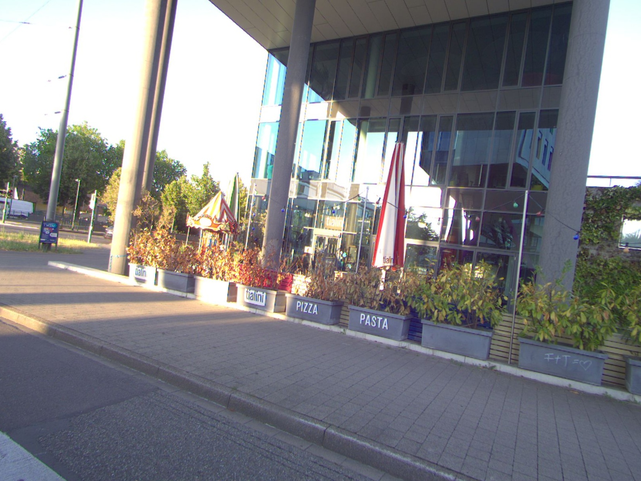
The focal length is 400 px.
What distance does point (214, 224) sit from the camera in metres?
11.3

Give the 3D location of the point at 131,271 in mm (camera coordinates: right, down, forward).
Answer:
(-4779, 766, 9851)

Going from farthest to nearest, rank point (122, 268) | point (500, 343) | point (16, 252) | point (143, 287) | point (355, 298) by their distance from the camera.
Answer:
point (16, 252) → point (122, 268) → point (143, 287) → point (355, 298) → point (500, 343)

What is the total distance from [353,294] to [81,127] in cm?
7888

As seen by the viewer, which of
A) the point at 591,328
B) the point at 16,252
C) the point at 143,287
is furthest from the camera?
the point at 16,252

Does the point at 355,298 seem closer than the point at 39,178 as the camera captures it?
Yes

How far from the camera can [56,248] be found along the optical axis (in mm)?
16712

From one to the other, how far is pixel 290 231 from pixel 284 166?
21.1 feet

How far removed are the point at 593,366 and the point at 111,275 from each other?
1062cm

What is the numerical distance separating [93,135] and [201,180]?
50610 mm

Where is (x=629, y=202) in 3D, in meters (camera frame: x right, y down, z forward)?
(12.61, -1.50, 16.46)

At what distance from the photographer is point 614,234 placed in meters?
16.4

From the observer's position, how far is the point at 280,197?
11.9 m

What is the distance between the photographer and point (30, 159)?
60.0 meters

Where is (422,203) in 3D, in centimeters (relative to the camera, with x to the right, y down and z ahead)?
(390, -134, 1533)

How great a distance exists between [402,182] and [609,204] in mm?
11247

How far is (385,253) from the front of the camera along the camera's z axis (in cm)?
1043

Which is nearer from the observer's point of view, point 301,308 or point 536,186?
point 301,308

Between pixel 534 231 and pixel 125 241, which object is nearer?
pixel 125 241

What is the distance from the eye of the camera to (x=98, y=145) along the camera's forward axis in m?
68.2

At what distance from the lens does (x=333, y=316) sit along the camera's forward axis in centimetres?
719

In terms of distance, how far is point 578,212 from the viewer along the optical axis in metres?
7.37

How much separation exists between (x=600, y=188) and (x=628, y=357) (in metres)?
14.5
